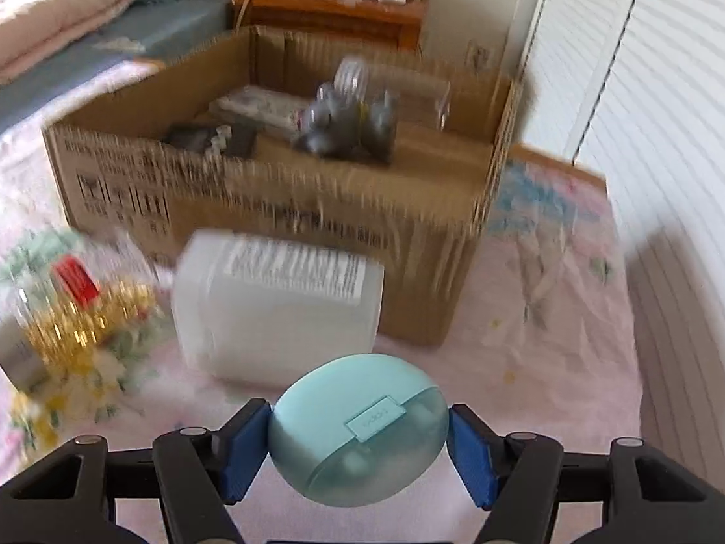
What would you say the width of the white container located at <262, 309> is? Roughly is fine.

Probably around 0.08 meters.

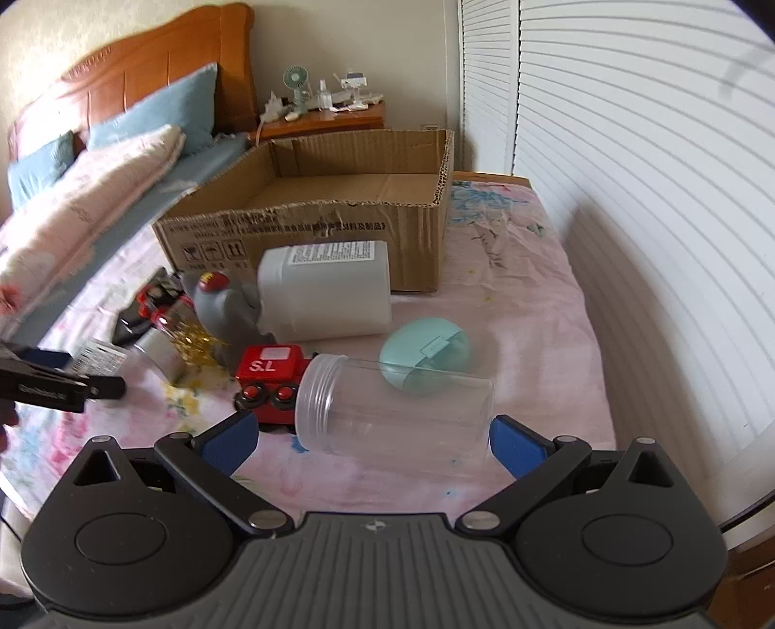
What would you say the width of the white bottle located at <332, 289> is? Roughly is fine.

Probably around 0.08 meters.

